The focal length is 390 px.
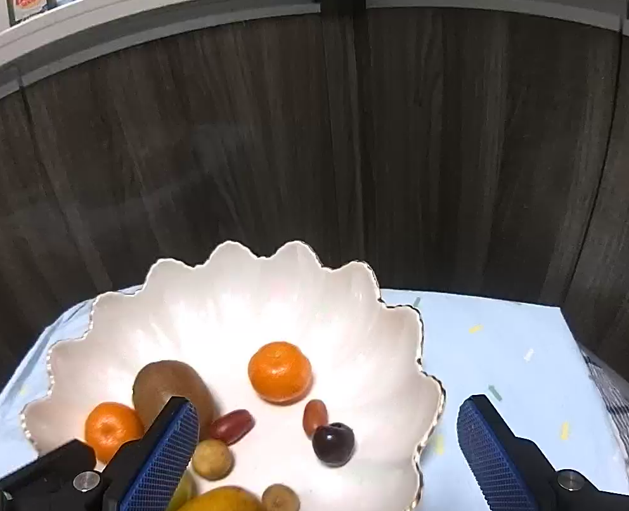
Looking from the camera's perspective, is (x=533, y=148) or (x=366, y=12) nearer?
(x=533, y=148)

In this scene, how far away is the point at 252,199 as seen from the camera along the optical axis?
558 mm

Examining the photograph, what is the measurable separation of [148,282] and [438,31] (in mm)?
392

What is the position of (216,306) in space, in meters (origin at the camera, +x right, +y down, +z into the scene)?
(-0.085, 0.043, 0.329)

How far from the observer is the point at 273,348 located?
0.887 feet

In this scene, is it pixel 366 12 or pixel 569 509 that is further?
pixel 366 12

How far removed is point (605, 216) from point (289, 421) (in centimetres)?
31.5

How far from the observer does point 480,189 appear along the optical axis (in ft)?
1.331

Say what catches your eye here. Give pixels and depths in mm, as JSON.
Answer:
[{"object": "plum", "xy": [333, 444], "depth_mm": 219}, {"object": "cloth-covered table", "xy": [499, 364], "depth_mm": 282}]

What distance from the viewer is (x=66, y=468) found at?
0.334ft

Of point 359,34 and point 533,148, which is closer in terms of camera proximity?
point 533,148

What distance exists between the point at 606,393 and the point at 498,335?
11.2 centimetres

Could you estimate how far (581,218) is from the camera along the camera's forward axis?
0.297 metres

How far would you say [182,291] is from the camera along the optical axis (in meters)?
0.326

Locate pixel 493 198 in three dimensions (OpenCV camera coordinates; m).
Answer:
(0.195, -0.066, 0.395)

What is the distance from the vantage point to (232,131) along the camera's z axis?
494 millimetres

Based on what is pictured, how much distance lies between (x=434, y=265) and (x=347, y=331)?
0.938ft

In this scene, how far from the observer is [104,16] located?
32.8 centimetres
